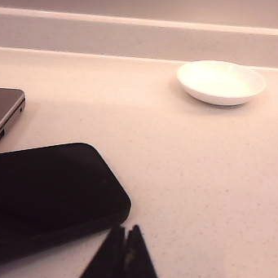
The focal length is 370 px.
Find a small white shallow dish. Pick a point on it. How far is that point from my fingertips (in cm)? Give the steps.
Where the fingertips would meet: at (128, 241), depth ≈ 9.6 cm
Small white shallow dish: at (220, 81), depth ≈ 45.0 cm
Ahead = object depth − fingertip depth = 45.0 − 9.6 = 35.4 cm
Right of the fingertips ≈ 7.9 cm
Down from the fingertips ≈ -5.5 cm
Total distance = √(ahead² + right² + down²) = √(35.4² + 7.9² + (-5.5)²) = 36.7 cm
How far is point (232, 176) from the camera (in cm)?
29.8
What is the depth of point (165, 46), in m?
0.51
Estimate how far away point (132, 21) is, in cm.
50.2
